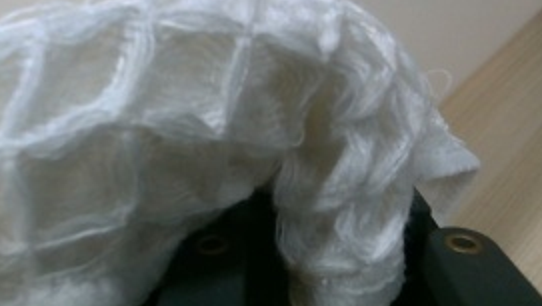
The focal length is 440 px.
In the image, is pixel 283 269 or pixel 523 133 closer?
pixel 283 269

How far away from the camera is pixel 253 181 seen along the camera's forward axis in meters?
0.070

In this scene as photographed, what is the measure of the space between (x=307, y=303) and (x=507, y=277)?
0.031 m

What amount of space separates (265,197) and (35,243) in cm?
3.8

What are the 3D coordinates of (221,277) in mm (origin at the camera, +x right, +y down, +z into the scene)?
(-7, 18, 64)

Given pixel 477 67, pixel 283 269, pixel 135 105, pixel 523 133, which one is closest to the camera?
pixel 135 105

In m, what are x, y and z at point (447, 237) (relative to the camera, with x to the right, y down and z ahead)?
(0.030, 0.014, 0.075)

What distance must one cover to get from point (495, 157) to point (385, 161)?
0.122m

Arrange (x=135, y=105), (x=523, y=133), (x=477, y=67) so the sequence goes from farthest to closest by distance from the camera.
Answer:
(x=477, y=67), (x=523, y=133), (x=135, y=105)

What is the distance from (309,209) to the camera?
0.070 m

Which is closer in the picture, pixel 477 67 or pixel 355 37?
pixel 355 37

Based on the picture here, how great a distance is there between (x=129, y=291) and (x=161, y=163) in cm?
1.9

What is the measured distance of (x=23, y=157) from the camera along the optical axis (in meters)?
0.052

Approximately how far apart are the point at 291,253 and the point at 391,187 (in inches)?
0.78

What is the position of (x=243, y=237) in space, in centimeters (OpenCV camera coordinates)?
(-0.5, 1.4, 7.3)

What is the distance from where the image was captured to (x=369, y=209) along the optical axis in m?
0.070

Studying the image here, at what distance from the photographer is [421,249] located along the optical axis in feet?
0.254

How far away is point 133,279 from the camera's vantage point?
62 millimetres

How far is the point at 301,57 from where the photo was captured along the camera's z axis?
0.201 feet

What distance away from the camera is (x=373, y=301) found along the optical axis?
0.235ft

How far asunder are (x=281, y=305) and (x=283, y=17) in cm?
5.0

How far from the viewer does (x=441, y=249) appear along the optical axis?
0.071 metres

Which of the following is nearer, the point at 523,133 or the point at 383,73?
the point at 383,73
